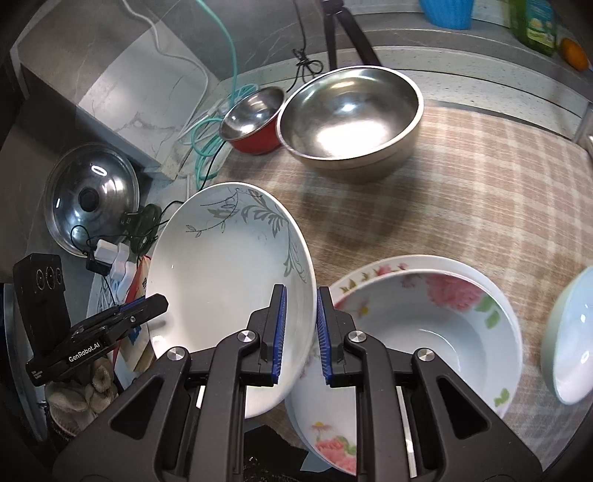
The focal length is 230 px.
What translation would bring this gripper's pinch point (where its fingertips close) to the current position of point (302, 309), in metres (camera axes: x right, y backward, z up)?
(0.002, 0.000, -0.008)

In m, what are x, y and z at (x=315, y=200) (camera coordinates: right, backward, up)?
(0.020, -0.247, 0.037)

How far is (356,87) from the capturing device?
21.3cm

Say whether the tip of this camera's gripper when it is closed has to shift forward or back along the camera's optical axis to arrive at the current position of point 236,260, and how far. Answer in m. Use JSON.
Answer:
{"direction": "forward", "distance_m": 0.045}

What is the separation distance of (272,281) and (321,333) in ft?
0.236

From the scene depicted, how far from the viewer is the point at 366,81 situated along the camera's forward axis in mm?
204

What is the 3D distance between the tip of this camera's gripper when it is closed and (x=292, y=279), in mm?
18

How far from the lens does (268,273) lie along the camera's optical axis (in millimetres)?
158

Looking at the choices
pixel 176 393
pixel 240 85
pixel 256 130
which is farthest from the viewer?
pixel 240 85

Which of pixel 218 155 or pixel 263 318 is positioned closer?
pixel 263 318

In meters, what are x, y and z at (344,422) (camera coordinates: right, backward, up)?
(0.039, -0.139, -0.157)

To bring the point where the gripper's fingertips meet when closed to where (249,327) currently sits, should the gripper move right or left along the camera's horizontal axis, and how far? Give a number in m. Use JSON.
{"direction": "left", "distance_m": 0.021}

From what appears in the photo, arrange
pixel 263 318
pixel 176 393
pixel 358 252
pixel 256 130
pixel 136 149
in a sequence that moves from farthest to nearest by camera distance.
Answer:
pixel 136 149
pixel 256 130
pixel 358 252
pixel 263 318
pixel 176 393

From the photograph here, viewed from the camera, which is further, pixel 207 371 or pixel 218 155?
pixel 218 155

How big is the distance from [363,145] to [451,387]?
223mm

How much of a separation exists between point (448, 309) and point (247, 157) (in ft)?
1.055

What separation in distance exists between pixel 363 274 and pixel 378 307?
3.0cm

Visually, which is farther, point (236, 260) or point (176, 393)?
point (236, 260)

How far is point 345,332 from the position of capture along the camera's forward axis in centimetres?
8.3

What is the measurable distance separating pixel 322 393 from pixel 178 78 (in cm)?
66.0

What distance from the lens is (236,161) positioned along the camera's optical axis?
33.5cm

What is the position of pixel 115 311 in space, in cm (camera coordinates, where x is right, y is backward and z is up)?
(-19.5, -17.4, -8.2)

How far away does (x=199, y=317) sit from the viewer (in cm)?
17.8

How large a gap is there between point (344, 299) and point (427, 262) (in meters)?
0.069

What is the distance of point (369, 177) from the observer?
19.4cm

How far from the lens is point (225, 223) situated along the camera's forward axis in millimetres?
183

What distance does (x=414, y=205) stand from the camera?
19.6 cm
